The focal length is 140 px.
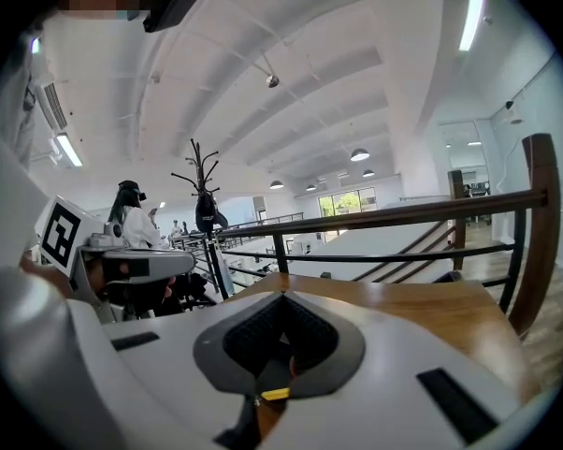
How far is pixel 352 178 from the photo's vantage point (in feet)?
20.661

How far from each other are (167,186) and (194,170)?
117.5cm

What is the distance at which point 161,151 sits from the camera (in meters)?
3.560

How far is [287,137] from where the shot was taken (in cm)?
464.2

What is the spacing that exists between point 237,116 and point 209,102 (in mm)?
969

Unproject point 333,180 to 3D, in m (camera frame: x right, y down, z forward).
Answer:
(2.513, -2.180, 6.466)

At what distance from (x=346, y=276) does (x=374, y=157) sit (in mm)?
6015

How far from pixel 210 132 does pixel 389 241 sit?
522.7cm

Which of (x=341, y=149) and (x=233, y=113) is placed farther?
(x=341, y=149)

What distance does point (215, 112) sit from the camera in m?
2.936

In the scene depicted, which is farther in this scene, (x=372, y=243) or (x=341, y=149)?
(x=341, y=149)

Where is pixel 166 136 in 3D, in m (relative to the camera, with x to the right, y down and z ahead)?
(-3.349, -2.604, 3.059)

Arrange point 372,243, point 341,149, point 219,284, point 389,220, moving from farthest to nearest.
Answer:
point 341,149 → point 372,243 → point 219,284 → point 389,220

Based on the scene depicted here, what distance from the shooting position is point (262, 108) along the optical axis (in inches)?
125.24

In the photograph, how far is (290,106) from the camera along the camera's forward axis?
3.102 meters

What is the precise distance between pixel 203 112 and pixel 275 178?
4.362 metres

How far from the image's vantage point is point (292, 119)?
3726 millimetres

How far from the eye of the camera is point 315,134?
4422 mm

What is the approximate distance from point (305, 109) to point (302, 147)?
6.154 feet

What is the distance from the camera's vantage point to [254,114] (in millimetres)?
3355

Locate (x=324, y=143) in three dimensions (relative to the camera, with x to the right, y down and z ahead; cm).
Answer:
(168.3, -322.7, 504.0)

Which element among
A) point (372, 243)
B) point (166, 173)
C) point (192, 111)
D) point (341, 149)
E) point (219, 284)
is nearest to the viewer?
point (219, 284)

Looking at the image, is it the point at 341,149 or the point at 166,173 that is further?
the point at 341,149
